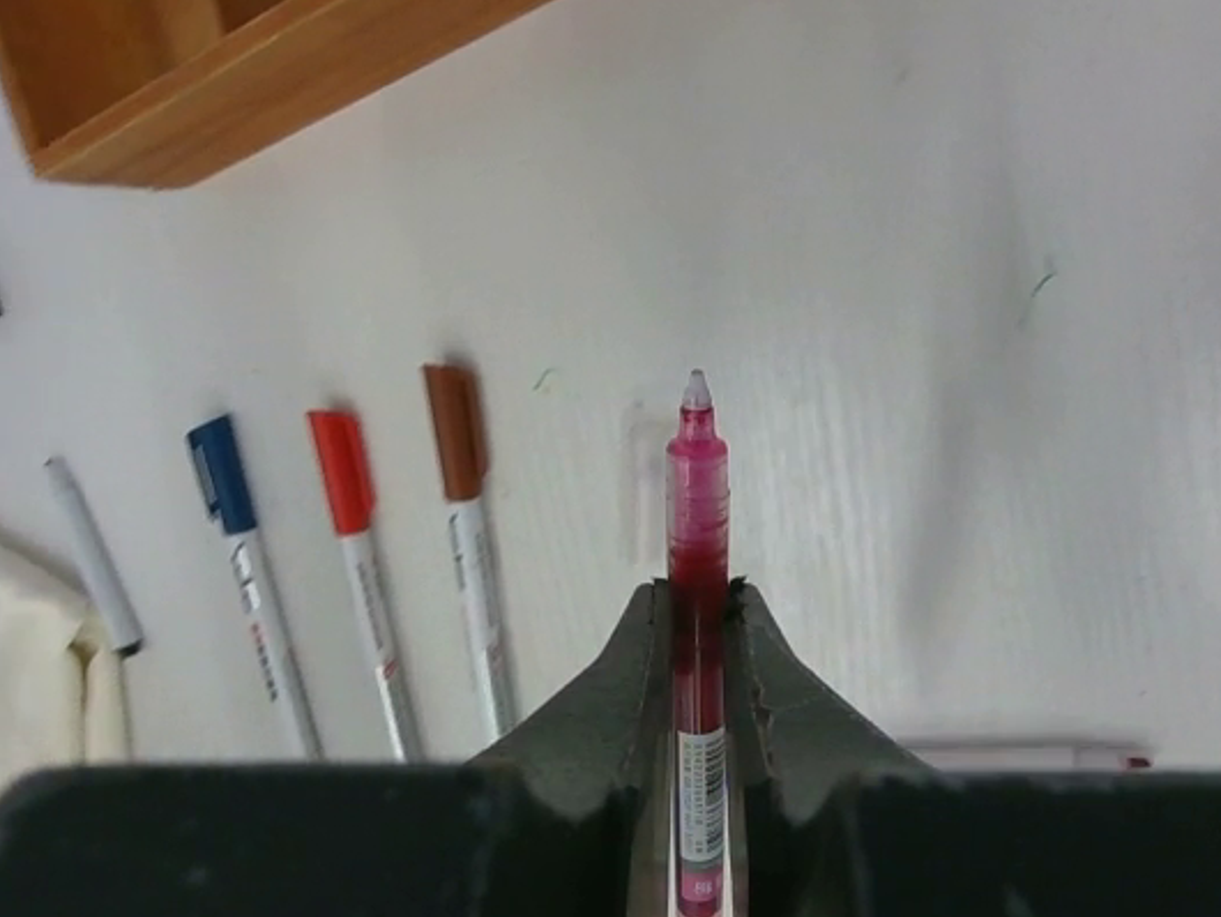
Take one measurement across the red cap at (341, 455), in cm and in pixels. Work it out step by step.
True size ≈ 4.0 cm
Endpoints: (331, 410), (360, 531)
Apparent size = √((360 - 331)² + (531 - 410)²) = 124 px
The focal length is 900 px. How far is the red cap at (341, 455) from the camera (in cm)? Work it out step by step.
Distance = focal length · true size / apparent size = 900 · 4.0 / 124 = 29.0 cm
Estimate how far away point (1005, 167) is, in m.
0.202
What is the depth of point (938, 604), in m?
0.232
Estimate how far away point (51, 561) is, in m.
0.372
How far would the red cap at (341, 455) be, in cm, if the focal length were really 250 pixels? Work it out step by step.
Distance = focal length · true size / apparent size = 250 · 4.0 / 124 = 8.1 cm
